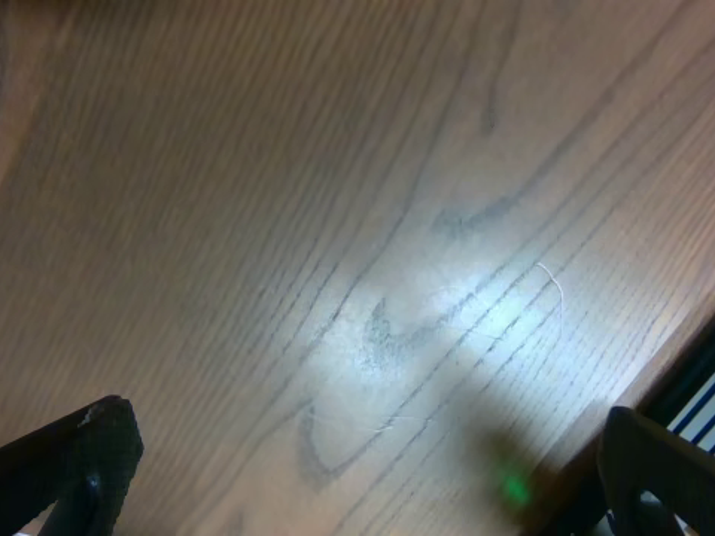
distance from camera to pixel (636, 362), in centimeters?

30.2 cm from the camera.

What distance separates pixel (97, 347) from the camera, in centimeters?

Around 23.6 cm.

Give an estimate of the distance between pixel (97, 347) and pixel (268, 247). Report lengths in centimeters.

I'd say 9.7 cm.

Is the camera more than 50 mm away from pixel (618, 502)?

yes

